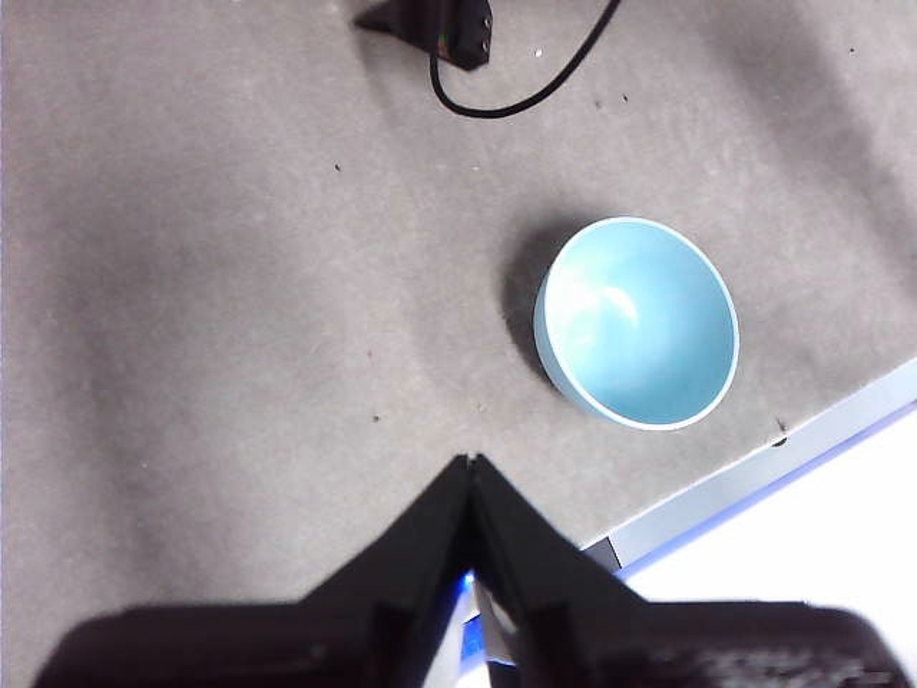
How far should I advance the hand so its fingertips are level with the empty bowl @ (638,323)?
[1] 57.3 cm
[2] 28.0 cm
Answer: 2
Tell me the sideways distance I'd have to cover to line up with the empty bowl @ (638,323).
[1] left by 10.4 cm
[2] right by 10.4 cm
Answer: 2
